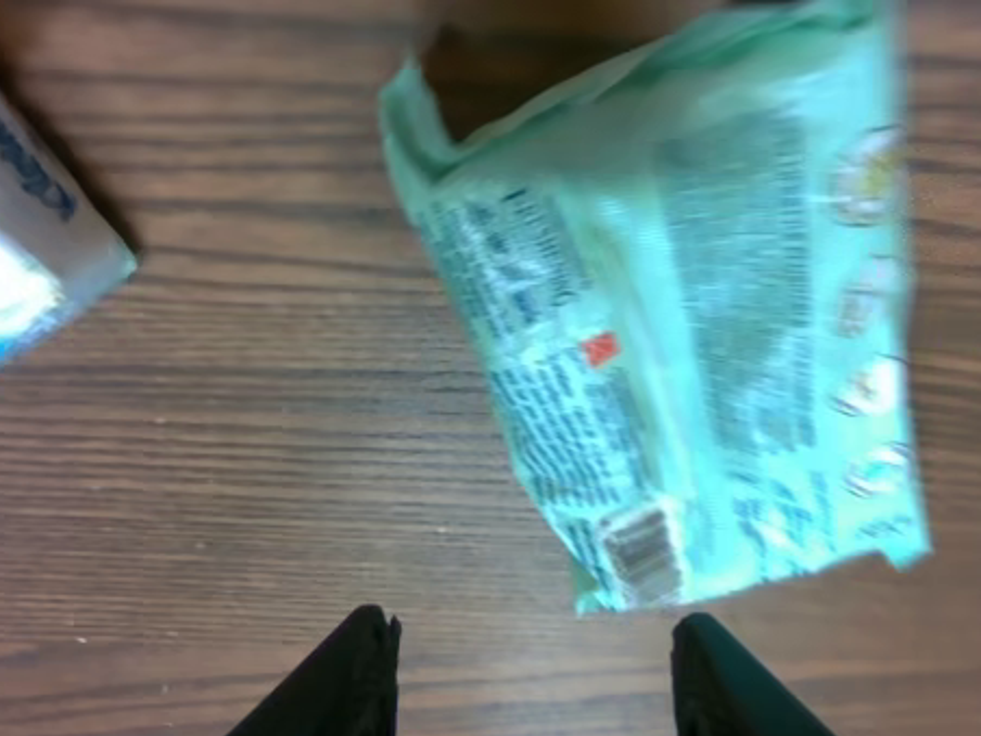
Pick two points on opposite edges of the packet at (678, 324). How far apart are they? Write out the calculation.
Physical size ≈ 10.1 cm
Edge pixels: (634, 50), (723, 594)
Size in pixels = √((723 − 634)² + (594 − 50)²) = 551 px
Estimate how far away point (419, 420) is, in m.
0.149
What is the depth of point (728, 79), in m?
0.092
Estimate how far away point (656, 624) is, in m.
0.183
